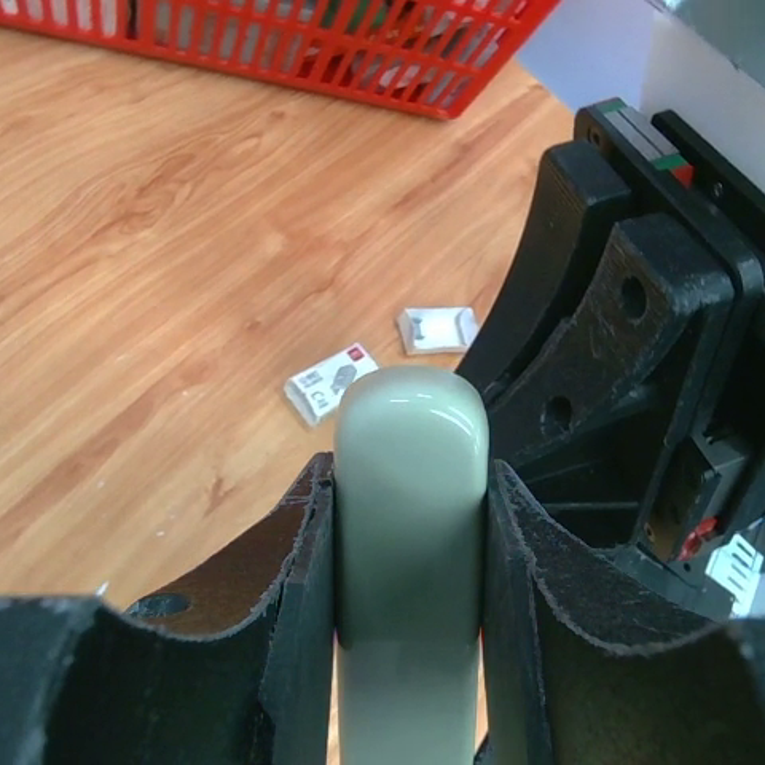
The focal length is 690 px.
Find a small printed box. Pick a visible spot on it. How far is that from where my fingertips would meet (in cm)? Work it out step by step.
Where the fingertips would meet: pixel (414, 469), depth ≈ 14.9 cm
Small printed box: pixel (316, 389), depth ≈ 41.3 cm
Ahead = object depth - fingertip depth = 41.3 - 14.9 = 26.4 cm
Right of the fingertips ≈ -6.1 cm
Down from the fingertips ≈ -1.7 cm
Total distance = √(ahead² + right² + down²) = √(26.4² + (-6.1)² + (-1.7)²) = 27.1 cm
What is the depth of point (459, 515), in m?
0.122
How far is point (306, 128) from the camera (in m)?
0.521
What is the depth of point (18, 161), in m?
0.415
